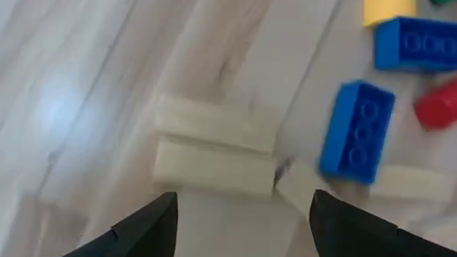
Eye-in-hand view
Depth-wise, along the approach, the blue brick located at (x=364, y=102) lies in front of the fingers by 9.8 centimeters.
To reach the yellow block located at (x=388, y=4), the hand has to go right.
In the eye-in-hand camera, the up/down gap between the gripper's aim and the yellow block located at (x=388, y=4) is 8.5 centimeters up.
Before approaching the blue brick located at (x=364, y=102), the arm must first move 8.9 centimeters to the right and 2.2 centimeters up.
Looking down the gripper's axis, the fingertips are behind the yellow block located at (x=388, y=4) by 12.8 centimeters.
